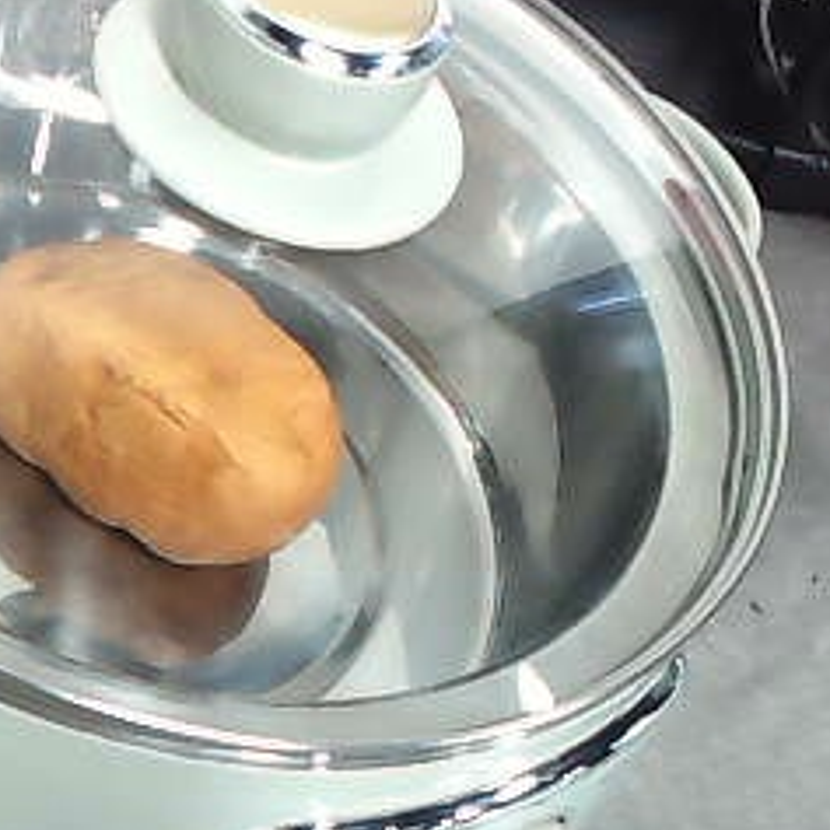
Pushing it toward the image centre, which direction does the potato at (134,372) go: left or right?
right
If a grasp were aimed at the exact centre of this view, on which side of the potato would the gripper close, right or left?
right
